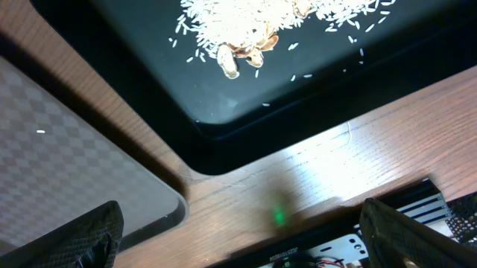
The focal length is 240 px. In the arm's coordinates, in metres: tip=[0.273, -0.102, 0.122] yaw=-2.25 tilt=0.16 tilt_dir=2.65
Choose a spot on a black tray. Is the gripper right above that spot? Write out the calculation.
Black tray: at (201, 108)
Going straight down, the gripper lands at: (232, 87)
Offset right in the image ≈ -0.028 m
Offset up in the image ≈ -0.021 m
Image right, in the arm's axes = (cos(yaw), sin(yaw)) = (cos(-2.25), sin(-2.25)) = (-0.628, -0.778)
Image up, in the arm's axes = (-sin(yaw), cos(yaw)) = (0.778, -0.628)
Move = offset right × image right + offset up × image up = -0.028 × (-0.628, -0.778) + (-0.021) × (0.778, -0.628) = (0.001, 0.035) m
Target = tip + move = (0.273, -0.102) + (0.001, 0.035) = (0.274, -0.067) m
Distance to move = √(0.001² + 0.035²) = 0.035 m
Lined up (within 0.02 m)? 0.035 ≥ 0.02, so no
